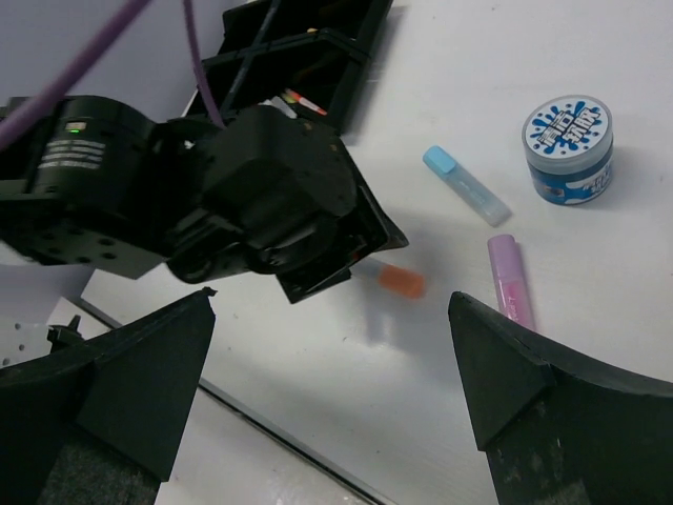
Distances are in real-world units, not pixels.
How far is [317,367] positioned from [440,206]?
0.21m

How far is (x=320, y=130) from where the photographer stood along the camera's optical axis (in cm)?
22.5

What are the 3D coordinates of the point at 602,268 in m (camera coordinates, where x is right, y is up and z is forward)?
(0.207, -0.015, 0.330)

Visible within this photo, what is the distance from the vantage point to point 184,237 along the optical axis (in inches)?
8.70

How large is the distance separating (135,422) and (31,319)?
809mm

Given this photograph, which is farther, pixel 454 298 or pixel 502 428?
pixel 454 298

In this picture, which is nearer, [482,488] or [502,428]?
[502,428]

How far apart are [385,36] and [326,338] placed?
0.44m

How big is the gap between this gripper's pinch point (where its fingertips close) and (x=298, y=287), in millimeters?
197

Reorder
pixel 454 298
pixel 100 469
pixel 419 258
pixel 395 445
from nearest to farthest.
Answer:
pixel 100 469 → pixel 454 298 → pixel 395 445 → pixel 419 258

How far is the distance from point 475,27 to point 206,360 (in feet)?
1.75

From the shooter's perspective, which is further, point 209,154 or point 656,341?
point 656,341

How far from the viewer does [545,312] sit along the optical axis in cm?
33.9

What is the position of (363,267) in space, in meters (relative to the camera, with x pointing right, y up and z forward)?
(0.019, -0.020, 0.448)

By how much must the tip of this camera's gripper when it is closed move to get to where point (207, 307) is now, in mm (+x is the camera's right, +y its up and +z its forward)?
(-43, -2, -3)

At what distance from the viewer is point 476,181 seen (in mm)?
408

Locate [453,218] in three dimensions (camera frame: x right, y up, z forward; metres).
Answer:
(0.109, 0.032, 0.417)

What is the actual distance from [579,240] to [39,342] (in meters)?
0.54

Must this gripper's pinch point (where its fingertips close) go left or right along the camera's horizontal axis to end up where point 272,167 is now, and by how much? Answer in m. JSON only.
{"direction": "left", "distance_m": 0.028}

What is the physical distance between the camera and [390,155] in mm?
494

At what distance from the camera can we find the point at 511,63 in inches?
18.08

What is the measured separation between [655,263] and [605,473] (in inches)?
12.61

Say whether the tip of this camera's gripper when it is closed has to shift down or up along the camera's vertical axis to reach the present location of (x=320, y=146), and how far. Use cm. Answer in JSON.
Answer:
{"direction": "up", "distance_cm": 7.3}

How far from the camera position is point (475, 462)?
321mm

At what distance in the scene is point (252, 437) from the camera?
42.9 cm

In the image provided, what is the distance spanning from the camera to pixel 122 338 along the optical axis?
98mm

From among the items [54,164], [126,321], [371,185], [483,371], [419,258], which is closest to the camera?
[483,371]
